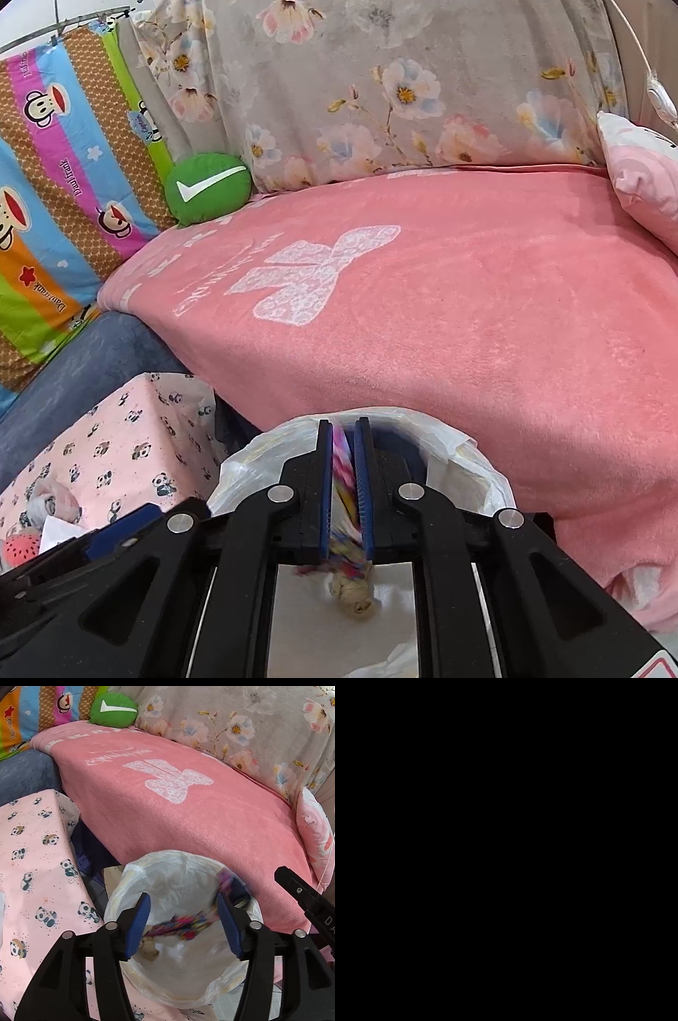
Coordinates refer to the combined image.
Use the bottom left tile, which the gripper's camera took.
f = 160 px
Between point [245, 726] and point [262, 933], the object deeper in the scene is point [245, 726].
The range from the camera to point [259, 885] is 28.8 cm.
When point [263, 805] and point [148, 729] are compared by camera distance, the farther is point [148, 729].
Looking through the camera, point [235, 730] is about 58.6 cm away.
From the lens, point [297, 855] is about 38.4 cm away.
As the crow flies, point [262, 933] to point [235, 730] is 91.4 cm.
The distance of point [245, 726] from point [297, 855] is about 68.1 cm.
